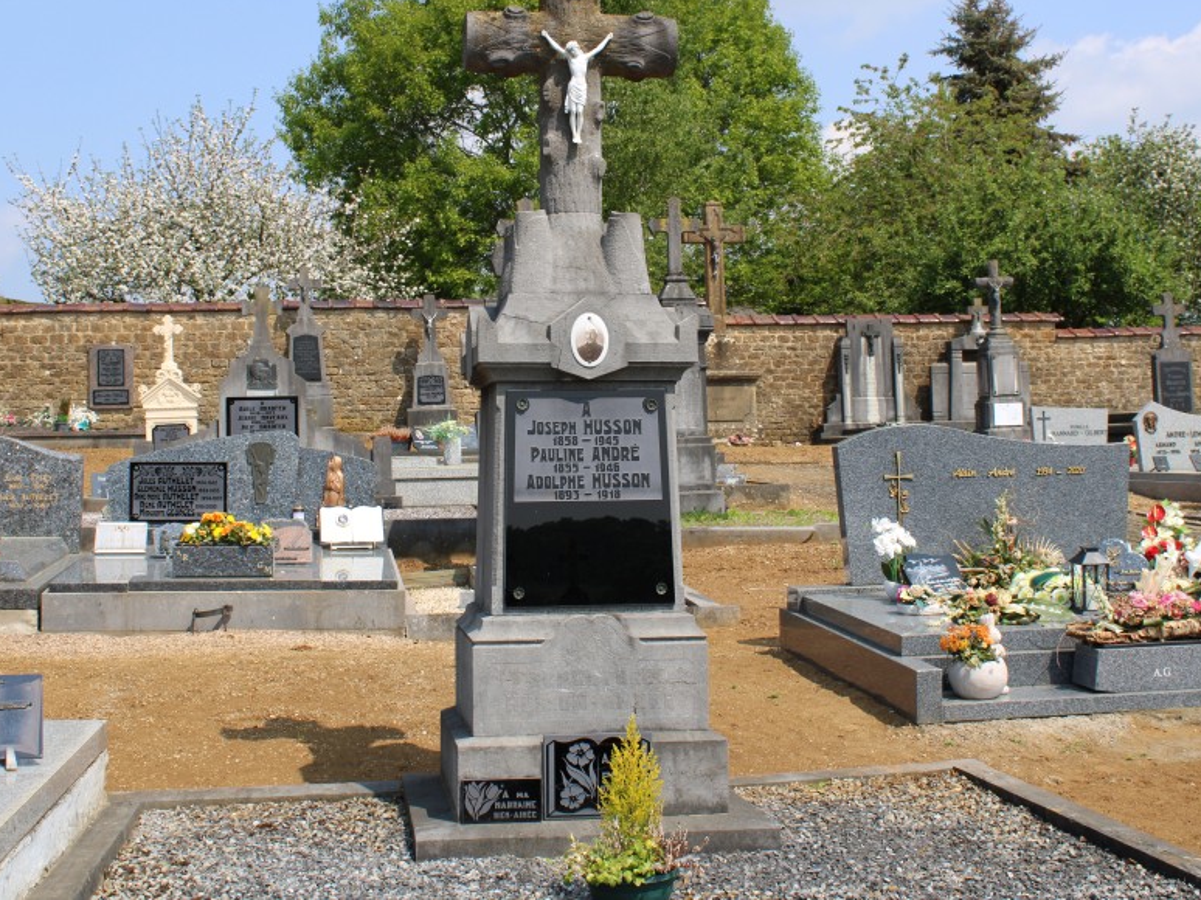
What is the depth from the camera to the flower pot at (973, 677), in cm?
700.8
